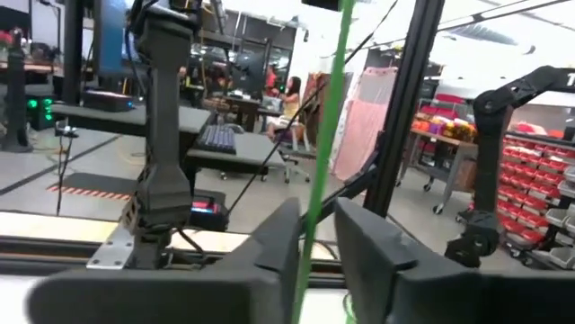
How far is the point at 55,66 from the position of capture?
440.1 centimetres

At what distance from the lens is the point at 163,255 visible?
1.531 feet

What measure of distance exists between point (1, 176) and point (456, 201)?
5555 mm

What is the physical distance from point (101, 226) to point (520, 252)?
3620 mm

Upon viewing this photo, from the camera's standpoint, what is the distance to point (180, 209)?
447 mm

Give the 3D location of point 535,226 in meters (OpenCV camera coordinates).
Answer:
(2.497, 0.623, 2.931)

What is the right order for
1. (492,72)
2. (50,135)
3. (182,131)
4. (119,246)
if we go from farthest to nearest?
(492,72) → (50,135) → (182,131) → (119,246)

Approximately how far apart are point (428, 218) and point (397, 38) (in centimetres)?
274.0

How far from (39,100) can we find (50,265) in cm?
486.7

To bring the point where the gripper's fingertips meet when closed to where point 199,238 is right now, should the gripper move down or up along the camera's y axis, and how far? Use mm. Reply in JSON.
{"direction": "down", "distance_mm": 132}

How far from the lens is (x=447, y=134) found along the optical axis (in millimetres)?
3801

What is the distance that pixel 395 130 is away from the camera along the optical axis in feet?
1.554

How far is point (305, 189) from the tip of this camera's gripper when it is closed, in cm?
380.4

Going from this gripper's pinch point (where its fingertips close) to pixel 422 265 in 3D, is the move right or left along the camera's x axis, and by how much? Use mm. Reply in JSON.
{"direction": "right", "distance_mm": 17}

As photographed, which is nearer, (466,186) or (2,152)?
(2,152)

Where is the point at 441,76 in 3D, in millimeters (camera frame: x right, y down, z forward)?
(2520, -1462, 4803)

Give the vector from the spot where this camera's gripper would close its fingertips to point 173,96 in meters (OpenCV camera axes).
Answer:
(-0.183, -0.121, 0.322)

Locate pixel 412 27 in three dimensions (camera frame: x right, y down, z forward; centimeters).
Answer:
(18.8, -21.0, 44.2)

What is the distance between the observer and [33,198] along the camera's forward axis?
232.9 cm

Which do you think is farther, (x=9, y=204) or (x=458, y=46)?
(x=458, y=46)

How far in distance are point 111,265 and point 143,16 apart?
1.187ft

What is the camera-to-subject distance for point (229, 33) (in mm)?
4855

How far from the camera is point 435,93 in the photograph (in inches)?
192.02

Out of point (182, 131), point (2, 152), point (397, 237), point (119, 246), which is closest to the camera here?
point (397, 237)

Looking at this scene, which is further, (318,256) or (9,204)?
(9,204)

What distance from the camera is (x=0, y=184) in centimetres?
244.6

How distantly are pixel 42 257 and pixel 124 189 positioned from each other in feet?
8.782
